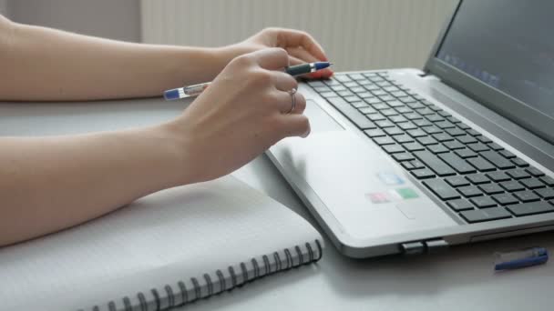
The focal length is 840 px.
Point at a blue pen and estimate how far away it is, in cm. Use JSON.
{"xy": [205, 85], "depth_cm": 66.0}
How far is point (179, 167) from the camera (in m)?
0.54
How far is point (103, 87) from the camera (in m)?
0.71
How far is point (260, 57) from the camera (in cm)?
60.5
